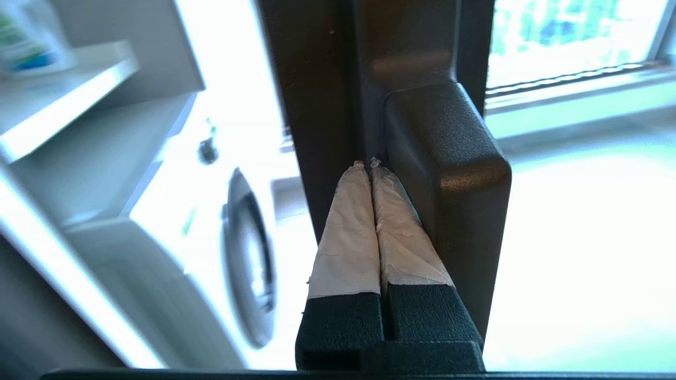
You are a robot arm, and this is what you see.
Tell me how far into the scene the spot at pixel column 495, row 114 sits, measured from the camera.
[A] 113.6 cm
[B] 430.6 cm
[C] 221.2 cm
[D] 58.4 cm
C

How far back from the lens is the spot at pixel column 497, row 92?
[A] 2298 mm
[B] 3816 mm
A

